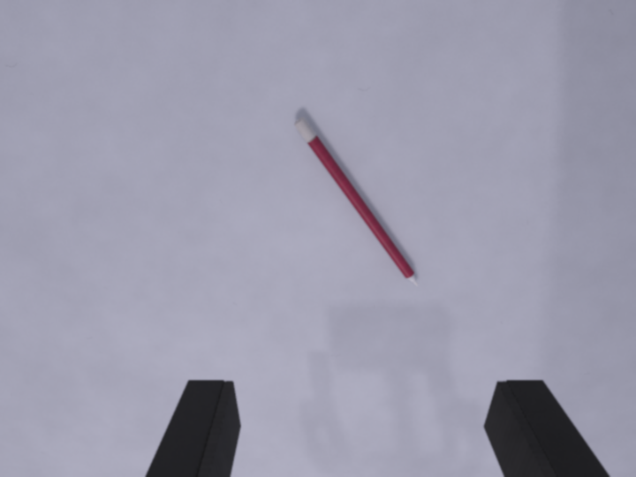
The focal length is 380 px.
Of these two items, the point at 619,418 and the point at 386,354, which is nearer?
the point at 386,354

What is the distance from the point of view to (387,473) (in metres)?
0.353

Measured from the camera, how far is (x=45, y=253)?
257mm

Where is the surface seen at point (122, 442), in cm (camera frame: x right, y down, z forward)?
(-18.0, 18.7, 34.6)

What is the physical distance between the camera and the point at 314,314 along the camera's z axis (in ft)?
0.891

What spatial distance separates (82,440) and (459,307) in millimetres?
354

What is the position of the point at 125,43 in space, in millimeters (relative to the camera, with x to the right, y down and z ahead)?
(-100, -102, 197)

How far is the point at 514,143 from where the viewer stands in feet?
0.697

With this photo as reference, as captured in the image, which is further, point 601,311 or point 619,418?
point 619,418

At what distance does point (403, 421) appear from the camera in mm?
320

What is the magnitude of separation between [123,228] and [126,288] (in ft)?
0.158

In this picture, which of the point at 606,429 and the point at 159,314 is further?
the point at 606,429

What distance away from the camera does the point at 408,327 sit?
27.4cm

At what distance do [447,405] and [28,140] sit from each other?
1.143 ft

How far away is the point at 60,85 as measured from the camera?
0.680 feet

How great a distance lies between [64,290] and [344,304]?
0.659ft

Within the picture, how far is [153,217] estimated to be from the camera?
242 mm

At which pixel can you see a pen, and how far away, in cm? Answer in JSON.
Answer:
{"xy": [353, 197], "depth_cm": 22.3}
